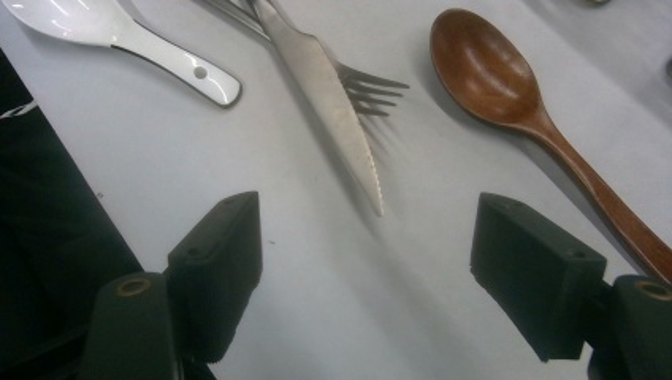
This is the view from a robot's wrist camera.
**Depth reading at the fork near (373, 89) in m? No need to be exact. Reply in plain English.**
In this image, the depth of the fork near (373, 89) is roughly 0.18 metres.

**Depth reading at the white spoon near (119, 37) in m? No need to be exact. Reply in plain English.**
In this image, the depth of the white spoon near (119, 37) is roughly 0.18 metres.

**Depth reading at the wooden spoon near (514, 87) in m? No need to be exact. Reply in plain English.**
In this image, the depth of the wooden spoon near (514, 87) is roughly 0.16 metres.

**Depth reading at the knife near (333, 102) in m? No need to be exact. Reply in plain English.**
In this image, the depth of the knife near (333, 102) is roughly 0.16 metres.

